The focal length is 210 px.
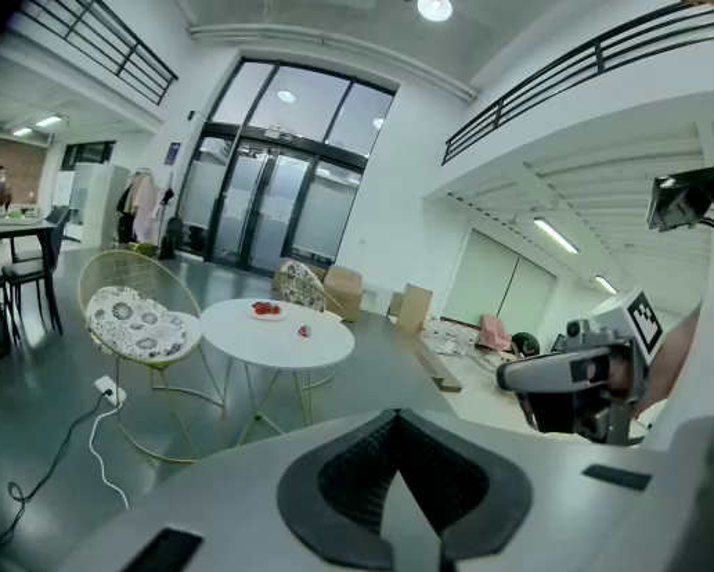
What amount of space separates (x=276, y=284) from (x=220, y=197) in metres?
2.153

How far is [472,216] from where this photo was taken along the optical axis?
3917 mm

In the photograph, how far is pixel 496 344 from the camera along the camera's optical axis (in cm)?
395.8

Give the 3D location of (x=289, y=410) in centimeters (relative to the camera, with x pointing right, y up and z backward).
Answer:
(-42.2, -72.7, -111.7)

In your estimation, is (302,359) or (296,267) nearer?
(302,359)

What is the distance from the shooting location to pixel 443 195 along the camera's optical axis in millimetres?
3818

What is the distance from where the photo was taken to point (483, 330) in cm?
421.8

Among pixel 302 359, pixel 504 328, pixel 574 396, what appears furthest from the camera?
pixel 504 328

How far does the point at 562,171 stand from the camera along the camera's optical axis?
1.506m

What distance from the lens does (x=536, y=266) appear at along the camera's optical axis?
428.9cm

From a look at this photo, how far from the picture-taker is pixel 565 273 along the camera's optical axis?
14.065 feet

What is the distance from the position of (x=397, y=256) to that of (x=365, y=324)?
1.510 m

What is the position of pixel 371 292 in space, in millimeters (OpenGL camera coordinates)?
(264, -125, -3868)

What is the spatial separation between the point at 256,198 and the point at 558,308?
7.995 m

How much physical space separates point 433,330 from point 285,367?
4.072 m

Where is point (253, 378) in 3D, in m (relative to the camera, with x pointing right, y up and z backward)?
(-0.713, -0.604, -1.294)

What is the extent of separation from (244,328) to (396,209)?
12.221ft

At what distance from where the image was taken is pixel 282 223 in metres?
4.036

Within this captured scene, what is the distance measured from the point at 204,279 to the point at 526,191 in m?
4.950

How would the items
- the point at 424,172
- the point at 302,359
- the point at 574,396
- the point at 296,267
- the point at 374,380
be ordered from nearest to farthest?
the point at 574,396, the point at 302,359, the point at 296,267, the point at 374,380, the point at 424,172

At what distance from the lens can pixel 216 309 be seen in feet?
2.101

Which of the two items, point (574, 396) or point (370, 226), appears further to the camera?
point (370, 226)

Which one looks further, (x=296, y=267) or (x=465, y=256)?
(x=465, y=256)
